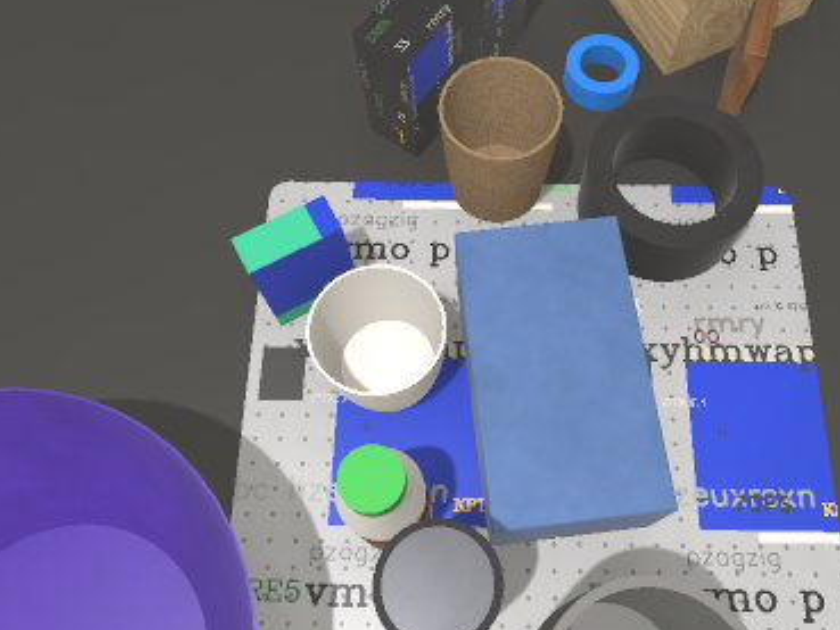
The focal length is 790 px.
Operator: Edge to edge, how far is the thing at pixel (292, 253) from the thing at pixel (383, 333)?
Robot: about 1.8 centimeters
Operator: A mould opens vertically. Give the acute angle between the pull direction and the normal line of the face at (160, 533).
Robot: about 57°
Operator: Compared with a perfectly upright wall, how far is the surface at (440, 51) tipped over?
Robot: about 0°
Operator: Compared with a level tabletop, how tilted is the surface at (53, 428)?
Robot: about 65°
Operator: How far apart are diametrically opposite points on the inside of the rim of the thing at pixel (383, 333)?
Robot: about 7.2 centimeters
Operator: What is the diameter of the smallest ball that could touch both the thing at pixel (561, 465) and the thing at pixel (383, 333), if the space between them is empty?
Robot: about 1.0 centimeters
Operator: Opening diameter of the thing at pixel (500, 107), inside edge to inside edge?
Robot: about 6.7 centimeters
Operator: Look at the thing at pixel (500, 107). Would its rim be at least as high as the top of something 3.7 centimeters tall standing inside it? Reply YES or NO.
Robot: YES
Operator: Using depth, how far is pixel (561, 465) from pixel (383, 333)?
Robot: about 15.3 centimeters
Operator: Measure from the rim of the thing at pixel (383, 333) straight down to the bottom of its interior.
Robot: about 6.1 centimeters
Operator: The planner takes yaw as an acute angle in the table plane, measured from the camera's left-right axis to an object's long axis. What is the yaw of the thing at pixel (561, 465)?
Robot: about 84°
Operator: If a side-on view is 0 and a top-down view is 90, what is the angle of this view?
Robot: about 68°
